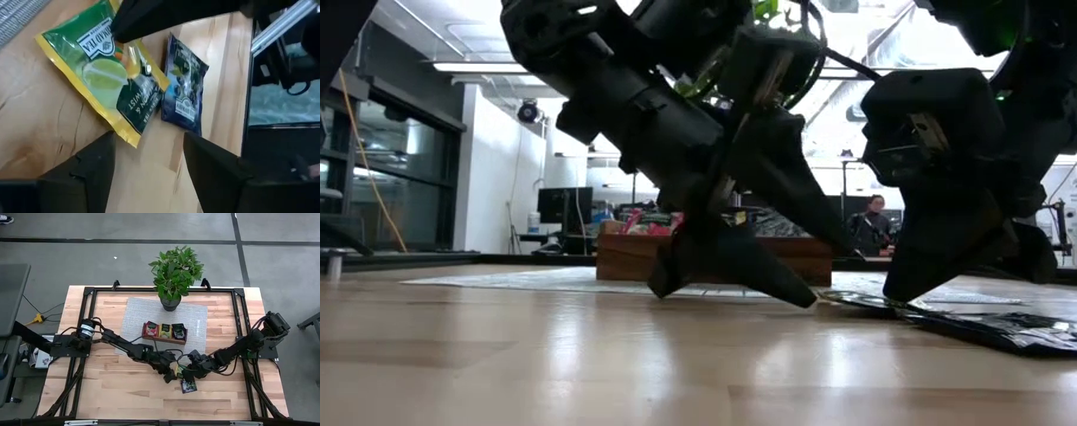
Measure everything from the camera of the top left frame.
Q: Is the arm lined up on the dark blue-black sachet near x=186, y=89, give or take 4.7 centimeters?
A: Yep.
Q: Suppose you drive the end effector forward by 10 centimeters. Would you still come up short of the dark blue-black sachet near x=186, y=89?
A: Nope.
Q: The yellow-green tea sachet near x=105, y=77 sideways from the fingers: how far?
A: Left by 2.7 centimeters.
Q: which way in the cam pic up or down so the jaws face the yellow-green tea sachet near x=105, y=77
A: Up.
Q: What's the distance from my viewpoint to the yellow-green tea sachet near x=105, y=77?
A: 10.6 centimeters.
